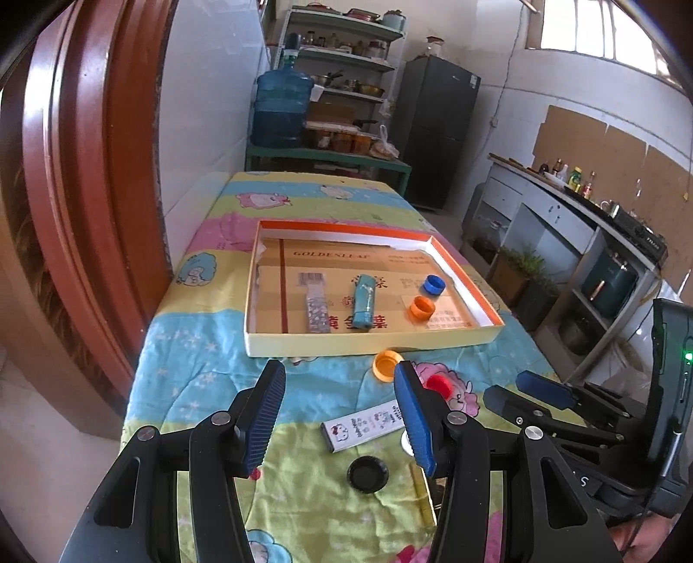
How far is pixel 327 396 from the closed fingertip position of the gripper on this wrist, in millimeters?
101

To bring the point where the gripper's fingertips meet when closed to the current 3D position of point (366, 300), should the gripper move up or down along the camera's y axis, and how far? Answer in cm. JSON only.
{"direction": "up", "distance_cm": 3.0}

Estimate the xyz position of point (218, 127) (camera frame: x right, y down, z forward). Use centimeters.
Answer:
(-26.4, -36.4, 44.4)

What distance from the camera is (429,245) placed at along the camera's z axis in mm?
456

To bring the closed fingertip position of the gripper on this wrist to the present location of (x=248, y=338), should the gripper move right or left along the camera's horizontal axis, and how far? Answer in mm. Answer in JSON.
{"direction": "left", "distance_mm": 78}

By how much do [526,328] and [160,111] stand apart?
160.9 cm

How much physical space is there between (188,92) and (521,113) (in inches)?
94.62

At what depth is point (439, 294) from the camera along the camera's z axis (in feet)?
1.18

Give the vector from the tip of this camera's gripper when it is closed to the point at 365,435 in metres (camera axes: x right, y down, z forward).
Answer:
(0.019, 0.072, 0.056)

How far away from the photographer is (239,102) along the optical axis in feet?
2.02

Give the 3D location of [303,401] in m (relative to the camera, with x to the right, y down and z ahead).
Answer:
(-0.031, 0.087, 0.209)

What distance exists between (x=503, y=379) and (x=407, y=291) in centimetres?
17.1

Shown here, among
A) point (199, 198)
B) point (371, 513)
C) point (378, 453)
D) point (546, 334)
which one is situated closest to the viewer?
point (371, 513)

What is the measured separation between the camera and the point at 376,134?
204.4 centimetres

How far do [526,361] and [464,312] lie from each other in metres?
0.12

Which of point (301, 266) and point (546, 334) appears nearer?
point (301, 266)

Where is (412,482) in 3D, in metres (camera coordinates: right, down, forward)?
(0.056, 0.144, 0.165)

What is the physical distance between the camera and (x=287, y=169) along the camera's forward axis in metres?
1.75

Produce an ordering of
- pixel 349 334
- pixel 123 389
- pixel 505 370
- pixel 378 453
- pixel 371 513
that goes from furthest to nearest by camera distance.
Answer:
pixel 123 389
pixel 505 370
pixel 349 334
pixel 378 453
pixel 371 513

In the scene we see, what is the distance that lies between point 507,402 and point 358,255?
30.6 centimetres

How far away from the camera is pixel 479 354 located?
28.8cm

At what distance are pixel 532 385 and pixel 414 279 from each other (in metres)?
0.23

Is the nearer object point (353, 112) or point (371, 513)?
point (371, 513)

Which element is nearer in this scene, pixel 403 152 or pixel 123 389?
pixel 123 389

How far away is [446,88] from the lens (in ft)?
5.27

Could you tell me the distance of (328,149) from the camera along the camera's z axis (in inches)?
45.77

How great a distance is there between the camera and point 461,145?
1.99 metres
